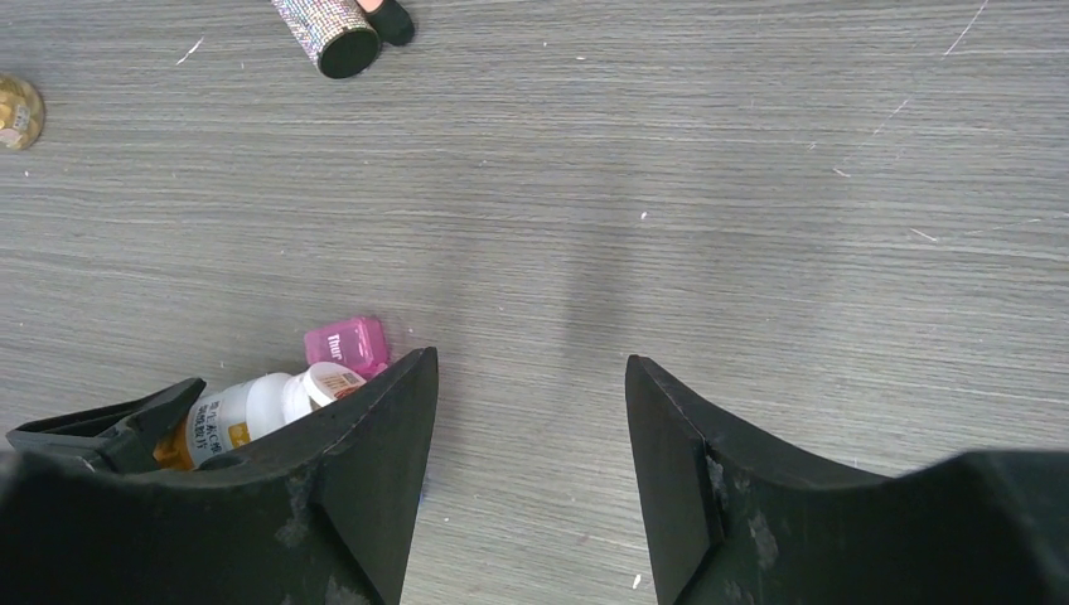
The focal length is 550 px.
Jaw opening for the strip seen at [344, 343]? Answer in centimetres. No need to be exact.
I'd say 3 centimetres.
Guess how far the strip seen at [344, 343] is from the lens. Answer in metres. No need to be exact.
The depth is 0.30 metres.
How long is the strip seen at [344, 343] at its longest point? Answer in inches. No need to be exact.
around 2 inches
